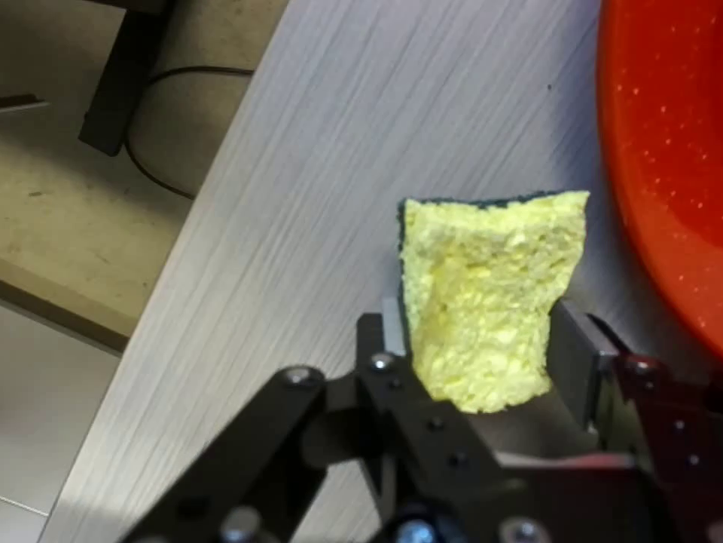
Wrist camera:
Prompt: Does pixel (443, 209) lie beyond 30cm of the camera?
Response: no

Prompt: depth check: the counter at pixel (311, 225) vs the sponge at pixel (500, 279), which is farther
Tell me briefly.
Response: That would be the counter.

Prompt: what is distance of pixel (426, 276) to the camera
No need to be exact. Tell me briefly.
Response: 15cm.

